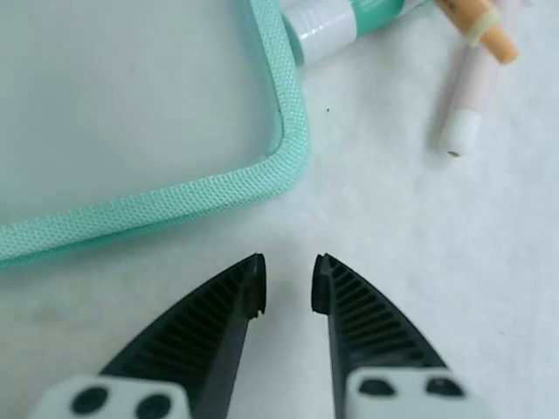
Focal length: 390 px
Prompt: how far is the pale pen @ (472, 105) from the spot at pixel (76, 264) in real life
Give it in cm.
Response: Straight line: 18.9 centimetres.

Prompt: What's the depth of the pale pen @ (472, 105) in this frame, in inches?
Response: That's 7.3 inches.

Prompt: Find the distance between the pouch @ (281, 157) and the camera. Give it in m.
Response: The depth is 0.155 metres.

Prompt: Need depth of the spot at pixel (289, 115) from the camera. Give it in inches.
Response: 6.3 inches.

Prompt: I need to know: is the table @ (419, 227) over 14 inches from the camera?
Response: no

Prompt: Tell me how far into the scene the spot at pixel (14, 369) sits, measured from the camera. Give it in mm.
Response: Around 151 millimetres.

